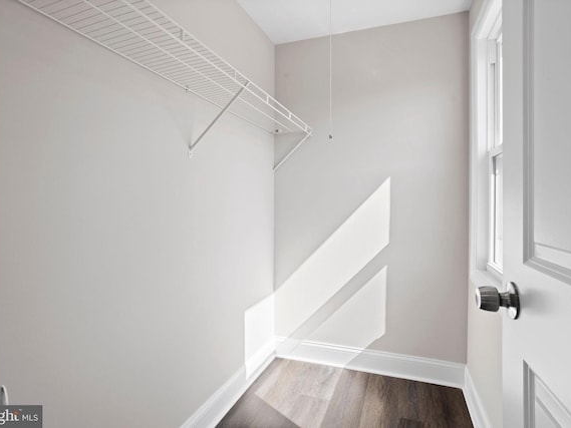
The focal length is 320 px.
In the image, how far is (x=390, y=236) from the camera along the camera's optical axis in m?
2.13

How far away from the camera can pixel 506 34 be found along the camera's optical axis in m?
0.70

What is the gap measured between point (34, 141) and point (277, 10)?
1.64m

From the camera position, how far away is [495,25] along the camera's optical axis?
5.21 feet

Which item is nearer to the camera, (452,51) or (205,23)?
(205,23)

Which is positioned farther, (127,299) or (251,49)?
(251,49)

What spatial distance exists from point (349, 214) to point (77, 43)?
1701 millimetres

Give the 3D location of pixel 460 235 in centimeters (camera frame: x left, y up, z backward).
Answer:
(-108, -13, -197)

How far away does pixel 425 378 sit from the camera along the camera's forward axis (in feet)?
6.67

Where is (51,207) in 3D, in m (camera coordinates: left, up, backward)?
(0.67, 0.02, -0.95)

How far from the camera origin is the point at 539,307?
54cm

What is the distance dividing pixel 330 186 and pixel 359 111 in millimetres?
541

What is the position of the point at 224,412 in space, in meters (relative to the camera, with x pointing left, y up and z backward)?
(0.33, -1.07, -1.76)

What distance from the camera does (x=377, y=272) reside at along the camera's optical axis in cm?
216

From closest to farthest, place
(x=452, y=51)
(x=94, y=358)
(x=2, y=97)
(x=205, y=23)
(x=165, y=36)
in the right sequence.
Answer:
(x=2, y=97)
(x=94, y=358)
(x=165, y=36)
(x=205, y=23)
(x=452, y=51)

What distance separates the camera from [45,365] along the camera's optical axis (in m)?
0.94

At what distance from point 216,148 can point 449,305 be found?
1.69 meters

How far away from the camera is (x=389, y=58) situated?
211 centimetres

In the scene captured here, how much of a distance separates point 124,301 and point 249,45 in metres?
1.65

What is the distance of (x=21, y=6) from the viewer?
0.87 metres

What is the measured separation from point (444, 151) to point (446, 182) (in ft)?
0.64

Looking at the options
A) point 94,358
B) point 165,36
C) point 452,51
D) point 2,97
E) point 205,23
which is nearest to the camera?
point 2,97

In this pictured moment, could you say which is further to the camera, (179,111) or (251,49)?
(251,49)
